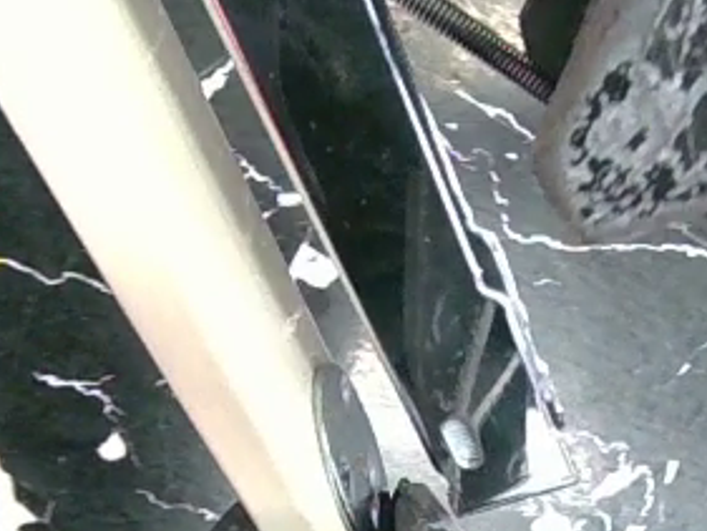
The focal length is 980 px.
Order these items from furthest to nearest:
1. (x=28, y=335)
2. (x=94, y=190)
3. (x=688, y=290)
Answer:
1. (x=688, y=290)
2. (x=28, y=335)
3. (x=94, y=190)

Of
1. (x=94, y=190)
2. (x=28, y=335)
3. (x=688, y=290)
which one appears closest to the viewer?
(x=94, y=190)

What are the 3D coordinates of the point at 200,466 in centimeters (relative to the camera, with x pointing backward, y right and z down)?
(-22.0, -3.5, 4.6)

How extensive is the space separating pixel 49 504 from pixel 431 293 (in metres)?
0.133

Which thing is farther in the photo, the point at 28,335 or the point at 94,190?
the point at 28,335

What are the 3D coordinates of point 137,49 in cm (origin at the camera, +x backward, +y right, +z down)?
(-9.7, -2.1, -2.1)

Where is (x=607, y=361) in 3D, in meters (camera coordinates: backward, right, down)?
(-0.251, 0.065, 0.025)

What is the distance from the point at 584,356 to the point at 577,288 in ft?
0.057

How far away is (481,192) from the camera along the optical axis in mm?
246

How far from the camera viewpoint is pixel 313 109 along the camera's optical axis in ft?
0.336

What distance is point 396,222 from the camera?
0.354 ft

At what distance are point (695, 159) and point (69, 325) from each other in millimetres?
162

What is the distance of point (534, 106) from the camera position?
25.3 centimetres

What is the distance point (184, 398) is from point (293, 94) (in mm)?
34

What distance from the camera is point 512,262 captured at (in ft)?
0.809

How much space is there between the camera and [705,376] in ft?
0.846

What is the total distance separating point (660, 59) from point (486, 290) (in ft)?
0.124

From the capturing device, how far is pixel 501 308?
0.113 meters

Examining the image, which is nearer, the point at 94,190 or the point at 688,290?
the point at 94,190

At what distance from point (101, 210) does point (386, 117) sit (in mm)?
30

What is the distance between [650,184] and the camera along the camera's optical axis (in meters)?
0.087

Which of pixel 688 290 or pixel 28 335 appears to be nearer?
pixel 28 335

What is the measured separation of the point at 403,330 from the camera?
114mm
